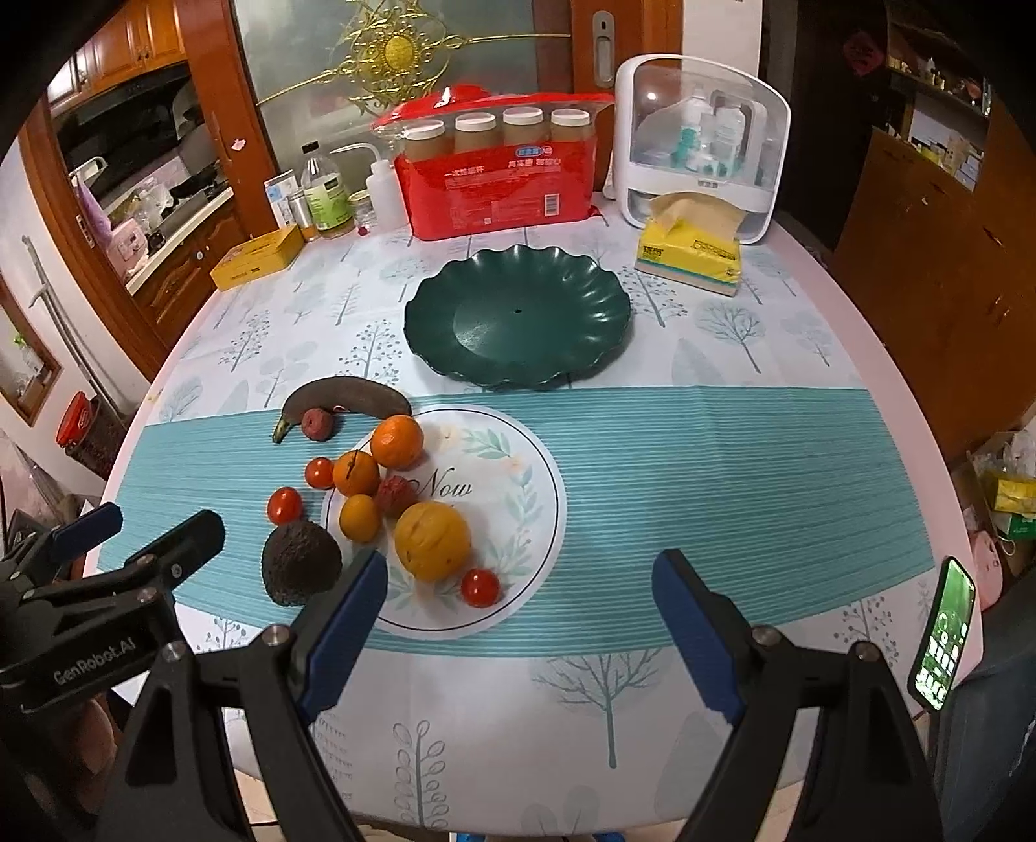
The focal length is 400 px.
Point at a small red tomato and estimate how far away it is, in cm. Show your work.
Location: (480, 586)
Edges: (460, 588), (500, 588)
Apparent span = 500 - 460 = 40 px
Actual span ~ 2.6 cm
Distance = focal length * actual span / apparent span = 400 * 2.6 / 40 = 26.0 cm
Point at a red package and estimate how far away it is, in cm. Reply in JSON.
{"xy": [494, 188], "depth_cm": 47.4}
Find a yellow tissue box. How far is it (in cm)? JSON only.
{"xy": [271, 252], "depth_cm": 53.2}
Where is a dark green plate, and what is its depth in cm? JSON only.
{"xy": [516, 317], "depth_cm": 41.1}
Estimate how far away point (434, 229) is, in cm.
52.3
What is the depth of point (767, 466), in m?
0.299
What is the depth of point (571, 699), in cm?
21.9
